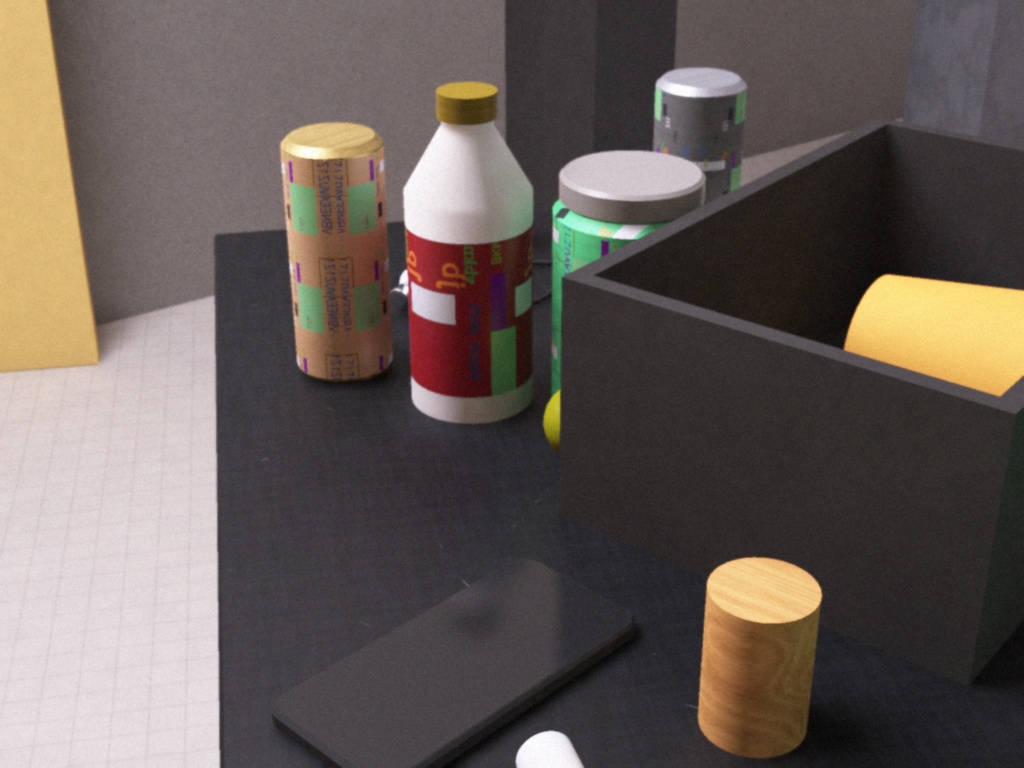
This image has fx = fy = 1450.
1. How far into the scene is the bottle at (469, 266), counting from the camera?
Approximately 0.718 meters
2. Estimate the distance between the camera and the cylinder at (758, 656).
Approximately 0.509 meters
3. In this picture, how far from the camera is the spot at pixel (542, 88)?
Approximately 2.299 meters
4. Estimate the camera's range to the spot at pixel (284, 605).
Approximately 0.615 meters
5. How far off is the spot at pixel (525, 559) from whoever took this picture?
Approximately 0.630 meters
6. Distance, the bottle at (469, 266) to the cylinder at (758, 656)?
Approximately 0.280 meters
